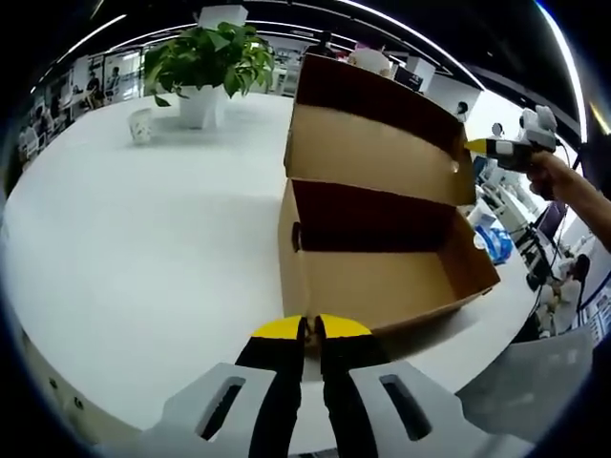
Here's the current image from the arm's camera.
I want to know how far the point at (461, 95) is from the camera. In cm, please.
365.8
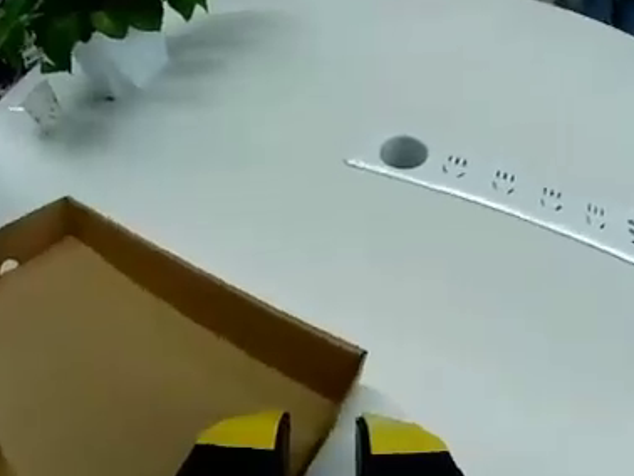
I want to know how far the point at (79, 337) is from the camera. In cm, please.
19.6
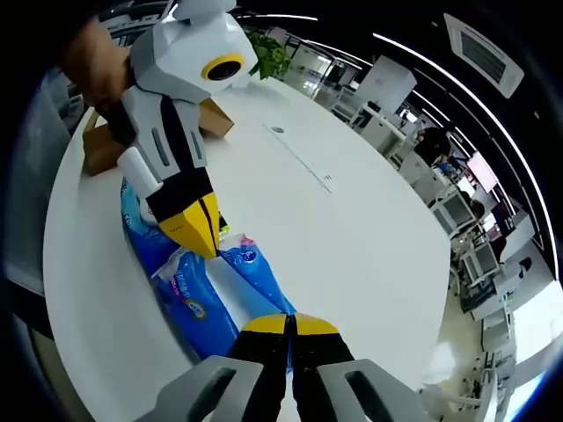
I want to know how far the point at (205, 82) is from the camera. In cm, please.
8.4
